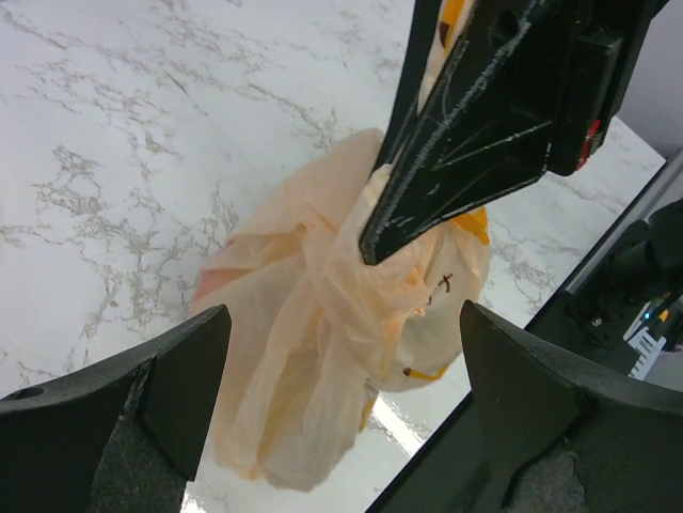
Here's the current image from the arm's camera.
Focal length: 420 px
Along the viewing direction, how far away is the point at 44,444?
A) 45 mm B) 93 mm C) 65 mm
C)

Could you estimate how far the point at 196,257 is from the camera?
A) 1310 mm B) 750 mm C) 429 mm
C)

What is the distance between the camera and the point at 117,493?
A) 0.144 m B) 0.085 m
B)

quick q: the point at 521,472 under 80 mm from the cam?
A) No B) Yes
A)

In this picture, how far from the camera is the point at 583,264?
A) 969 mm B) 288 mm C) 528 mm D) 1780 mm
C)

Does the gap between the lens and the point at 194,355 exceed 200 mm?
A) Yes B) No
B)

